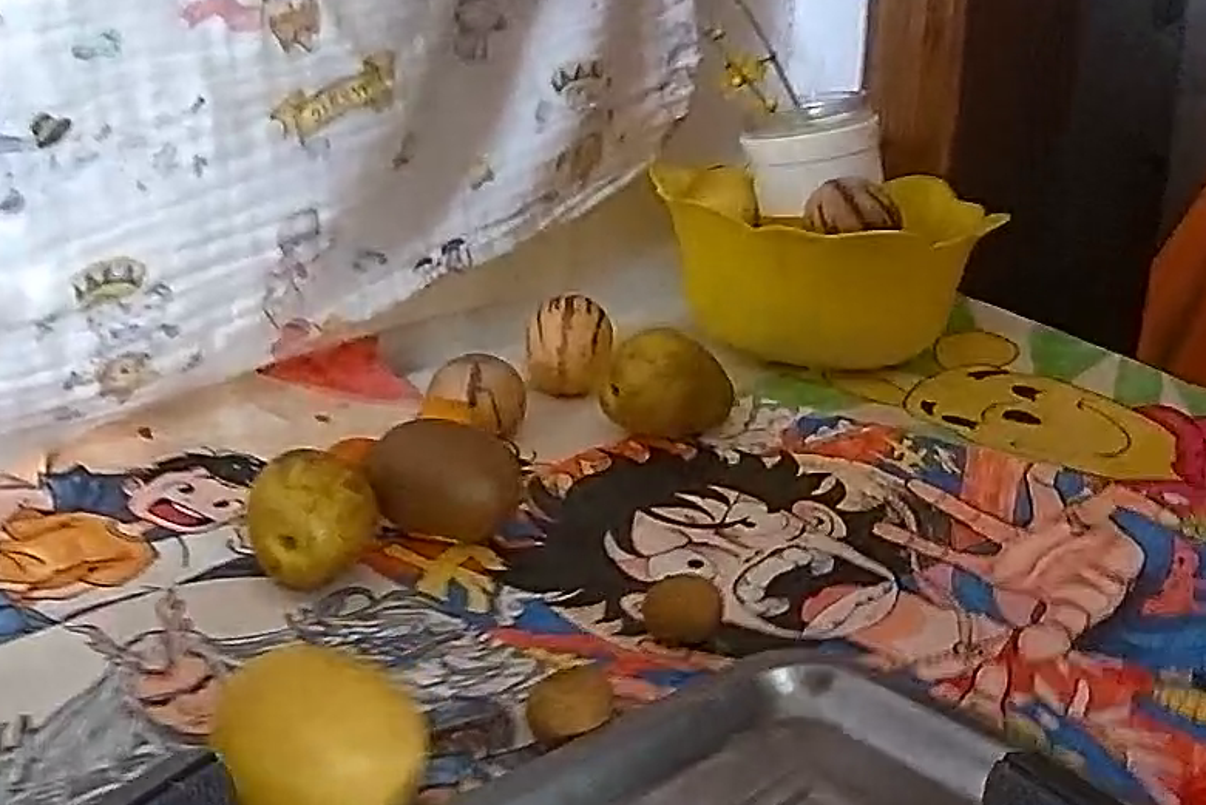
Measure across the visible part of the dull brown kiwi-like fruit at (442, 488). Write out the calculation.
Real span: about 4.8 cm
Endpoints: (433, 536), (455, 422)
Apparent span = sqrt((455 - 433)^2 + (536 - 422)^2) = 116 px
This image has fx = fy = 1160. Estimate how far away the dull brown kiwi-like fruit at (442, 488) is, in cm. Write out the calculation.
Depth = focal length * real span / apparent span = 1160 * 4.8 / 116 = 48.0 cm
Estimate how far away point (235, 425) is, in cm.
56.3
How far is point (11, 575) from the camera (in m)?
0.422
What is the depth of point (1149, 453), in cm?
60.5
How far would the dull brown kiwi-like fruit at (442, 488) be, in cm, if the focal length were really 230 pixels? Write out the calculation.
Depth = focal length * real span / apparent span = 230 * 4.8 / 116 = 9.5 cm
